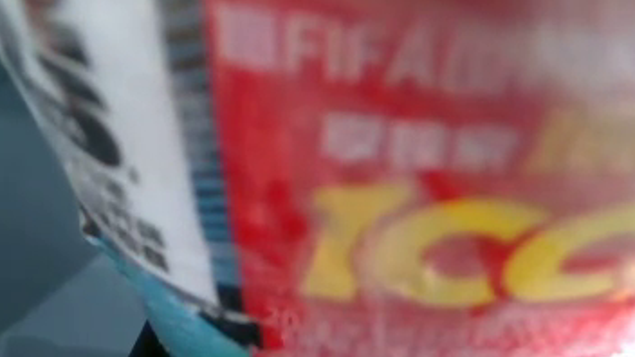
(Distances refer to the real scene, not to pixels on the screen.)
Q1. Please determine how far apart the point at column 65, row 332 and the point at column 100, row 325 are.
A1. 1.6 cm.

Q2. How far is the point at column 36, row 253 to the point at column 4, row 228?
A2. 2.5 cm.

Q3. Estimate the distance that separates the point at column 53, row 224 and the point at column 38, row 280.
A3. 3.7 cm.

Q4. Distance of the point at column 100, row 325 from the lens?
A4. 28.3 cm.

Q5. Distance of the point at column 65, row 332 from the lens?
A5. 27.6 cm.

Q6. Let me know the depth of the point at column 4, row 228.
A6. 30.9 cm.

